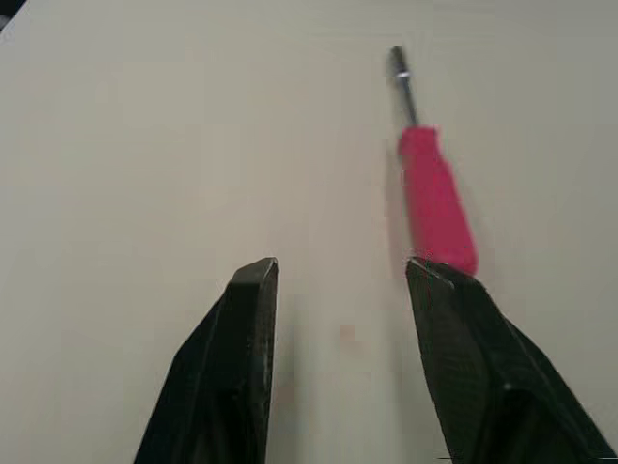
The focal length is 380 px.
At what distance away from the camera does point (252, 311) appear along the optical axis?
0.069 m

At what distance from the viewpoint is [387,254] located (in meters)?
0.168

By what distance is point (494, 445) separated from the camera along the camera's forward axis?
0.202ft

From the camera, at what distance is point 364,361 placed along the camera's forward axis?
0.143m

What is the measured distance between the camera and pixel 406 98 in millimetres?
233

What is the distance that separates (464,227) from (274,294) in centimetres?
8.7

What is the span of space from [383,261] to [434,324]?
8.7 centimetres

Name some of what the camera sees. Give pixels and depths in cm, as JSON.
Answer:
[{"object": "screwdriver", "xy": [435, 204], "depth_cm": 15.5}]

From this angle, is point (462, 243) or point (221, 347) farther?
point (462, 243)

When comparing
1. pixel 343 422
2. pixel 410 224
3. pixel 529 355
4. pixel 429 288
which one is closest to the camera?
pixel 529 355

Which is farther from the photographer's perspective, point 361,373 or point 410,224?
point 410,224

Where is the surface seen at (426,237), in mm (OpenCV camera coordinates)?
(46, 2, 147)

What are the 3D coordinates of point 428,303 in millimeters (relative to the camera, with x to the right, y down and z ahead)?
(26, 16, 83)

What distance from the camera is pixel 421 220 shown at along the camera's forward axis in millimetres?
154

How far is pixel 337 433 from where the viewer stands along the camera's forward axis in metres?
0.128

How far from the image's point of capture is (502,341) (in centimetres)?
6.2
